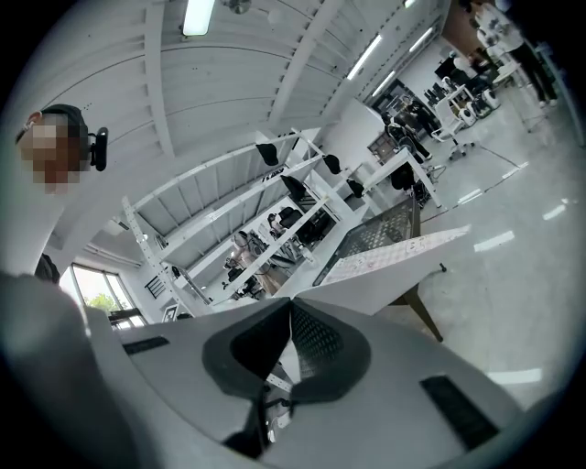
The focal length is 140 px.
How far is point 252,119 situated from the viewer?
1855 mm

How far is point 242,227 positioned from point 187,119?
1.494 meters

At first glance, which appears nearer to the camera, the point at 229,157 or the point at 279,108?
the point at 229,157

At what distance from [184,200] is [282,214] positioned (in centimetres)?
172.2

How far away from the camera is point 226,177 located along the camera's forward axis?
119.7cm

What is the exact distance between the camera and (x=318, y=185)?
194.5 centimetres

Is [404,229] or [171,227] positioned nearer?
[404,229]

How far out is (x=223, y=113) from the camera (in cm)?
141.5

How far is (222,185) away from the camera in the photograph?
1.252m

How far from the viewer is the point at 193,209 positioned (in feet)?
3.780

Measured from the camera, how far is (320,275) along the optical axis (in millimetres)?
908

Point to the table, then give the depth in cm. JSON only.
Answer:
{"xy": [389, 224], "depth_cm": 70.8}

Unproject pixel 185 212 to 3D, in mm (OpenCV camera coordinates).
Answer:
(-1001, -176, 1073)

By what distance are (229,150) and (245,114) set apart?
0.634 meters

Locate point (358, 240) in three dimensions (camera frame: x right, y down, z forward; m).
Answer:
(0.435, 0.063, 0.887)

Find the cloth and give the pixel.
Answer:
[381, 257]

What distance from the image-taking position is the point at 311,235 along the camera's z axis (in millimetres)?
2221

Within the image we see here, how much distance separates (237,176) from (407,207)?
4.825 ft

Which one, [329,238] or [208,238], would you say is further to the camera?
[329,238]
